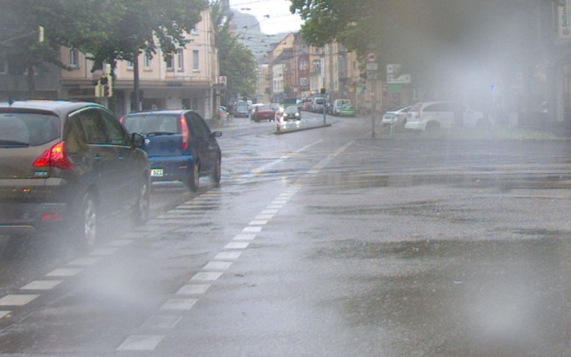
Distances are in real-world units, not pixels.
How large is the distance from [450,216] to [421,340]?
8116mm

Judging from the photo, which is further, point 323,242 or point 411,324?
point 323,242

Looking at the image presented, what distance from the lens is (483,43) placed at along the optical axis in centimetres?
4967

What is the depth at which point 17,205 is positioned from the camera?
1135 cm

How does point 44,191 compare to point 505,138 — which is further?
point 505,138

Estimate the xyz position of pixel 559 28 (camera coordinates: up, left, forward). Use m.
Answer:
(7.30, -14.03, 55.76)

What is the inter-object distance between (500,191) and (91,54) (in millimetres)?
58077

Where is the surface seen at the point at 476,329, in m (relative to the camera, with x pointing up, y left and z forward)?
(-1.03, -1.38, 7.97)

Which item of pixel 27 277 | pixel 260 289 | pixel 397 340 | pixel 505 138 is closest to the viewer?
pixel 397 340

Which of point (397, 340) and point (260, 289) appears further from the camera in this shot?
point (260, 289)

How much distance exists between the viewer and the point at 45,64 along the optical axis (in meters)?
73.8

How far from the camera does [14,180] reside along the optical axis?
1136 cm

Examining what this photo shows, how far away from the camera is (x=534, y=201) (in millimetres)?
17152

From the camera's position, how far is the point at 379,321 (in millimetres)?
8187

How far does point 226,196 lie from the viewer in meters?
20.2

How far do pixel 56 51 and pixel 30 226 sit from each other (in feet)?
223

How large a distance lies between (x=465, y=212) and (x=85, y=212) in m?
5.95

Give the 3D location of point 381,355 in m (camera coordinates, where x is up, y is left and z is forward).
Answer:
(-1.07, -0.61, 7.14)

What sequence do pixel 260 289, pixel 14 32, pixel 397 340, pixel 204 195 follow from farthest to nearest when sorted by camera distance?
1. pixel 14 32
2. pixel 204 195
3. pixel 260 289
4. pixel 397 340

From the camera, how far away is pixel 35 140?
1137 cm

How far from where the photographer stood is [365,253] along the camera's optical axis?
1195cm

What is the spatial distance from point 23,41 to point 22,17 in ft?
5.04

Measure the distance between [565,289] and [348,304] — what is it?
1.95 metres
